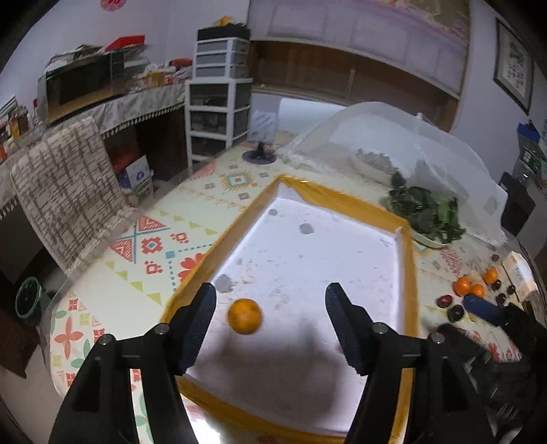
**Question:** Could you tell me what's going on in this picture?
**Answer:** A dark gripper reaches over a table with a patterned cloth, where a large open tray holds a round orange item and more fruit-like items lie off to the right.

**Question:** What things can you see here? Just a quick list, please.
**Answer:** Tray, round fruit-like items, leafy greens, mesh cover, drawer tower, chair, patterned tablecloth, gripper

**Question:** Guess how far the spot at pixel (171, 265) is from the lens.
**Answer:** 23.6 cm

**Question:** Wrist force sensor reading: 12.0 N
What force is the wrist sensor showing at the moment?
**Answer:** The wrist force sensor is showing 12.0 N.

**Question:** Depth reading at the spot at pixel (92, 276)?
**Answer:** 19.8 cm

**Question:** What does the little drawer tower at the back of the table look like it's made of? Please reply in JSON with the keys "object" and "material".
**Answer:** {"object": "drawer tower", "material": "plastic"}

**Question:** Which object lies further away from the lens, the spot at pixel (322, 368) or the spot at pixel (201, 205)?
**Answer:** the spot at pixel (201, 205)

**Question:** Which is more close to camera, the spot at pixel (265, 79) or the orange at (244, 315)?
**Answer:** the orange at (244, 315)

